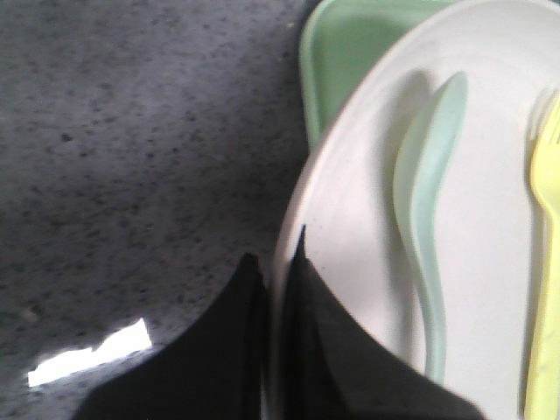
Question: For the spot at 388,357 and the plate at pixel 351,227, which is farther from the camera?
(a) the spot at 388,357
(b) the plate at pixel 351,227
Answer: (b)

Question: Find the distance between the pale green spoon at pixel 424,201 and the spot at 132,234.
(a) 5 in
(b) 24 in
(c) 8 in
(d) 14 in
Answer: (a)

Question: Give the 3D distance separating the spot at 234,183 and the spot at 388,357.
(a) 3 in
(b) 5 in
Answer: (b)

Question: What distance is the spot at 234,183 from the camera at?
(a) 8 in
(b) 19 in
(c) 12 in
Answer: (a)

